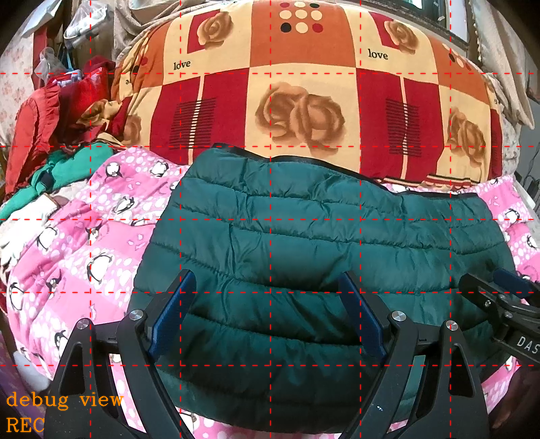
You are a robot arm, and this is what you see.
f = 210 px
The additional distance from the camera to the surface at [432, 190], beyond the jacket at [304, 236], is 9.4 inches.
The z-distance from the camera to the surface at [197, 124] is 18.0 inches.
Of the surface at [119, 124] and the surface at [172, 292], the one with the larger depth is the surface at [119, 124].
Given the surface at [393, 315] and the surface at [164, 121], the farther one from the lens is the surface at [164, 121].
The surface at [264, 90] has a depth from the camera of 16.5 inches.
